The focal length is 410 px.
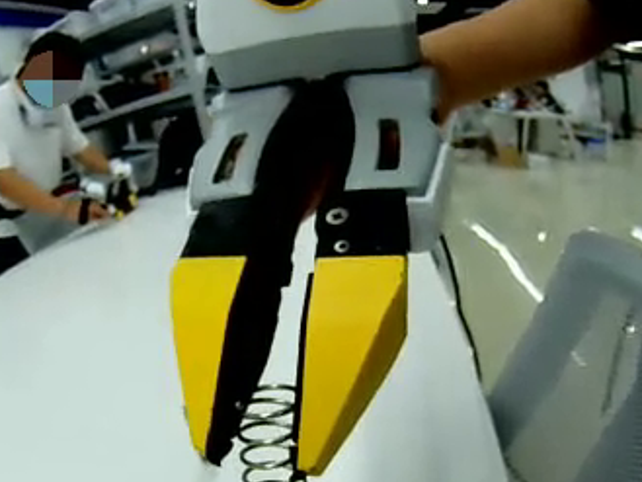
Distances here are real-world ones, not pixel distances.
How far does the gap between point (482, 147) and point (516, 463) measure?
5.21m

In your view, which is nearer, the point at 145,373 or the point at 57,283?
the point at 145,373

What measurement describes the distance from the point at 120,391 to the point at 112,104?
2290 millimetres

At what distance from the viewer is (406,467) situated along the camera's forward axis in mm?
266

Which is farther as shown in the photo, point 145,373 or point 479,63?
point 145,373

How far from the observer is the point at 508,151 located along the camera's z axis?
4556 mm

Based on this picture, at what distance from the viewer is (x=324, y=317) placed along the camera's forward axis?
0.280 ft

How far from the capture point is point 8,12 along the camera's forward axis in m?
2.13

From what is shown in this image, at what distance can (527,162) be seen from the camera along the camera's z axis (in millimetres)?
4779

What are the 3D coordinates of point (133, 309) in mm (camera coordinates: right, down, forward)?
(-293, 102, 594)

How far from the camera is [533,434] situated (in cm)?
28.8

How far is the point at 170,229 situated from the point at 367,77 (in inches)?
39.70

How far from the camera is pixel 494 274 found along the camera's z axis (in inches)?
86.47

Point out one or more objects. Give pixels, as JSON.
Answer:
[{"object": "spring", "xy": [272, 465]}]

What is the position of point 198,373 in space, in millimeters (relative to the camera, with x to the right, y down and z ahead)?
(-27, 29, 85)

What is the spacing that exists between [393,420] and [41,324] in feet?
2.00

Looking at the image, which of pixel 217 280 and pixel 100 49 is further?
pixel 100 49

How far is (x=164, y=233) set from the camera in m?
1.04
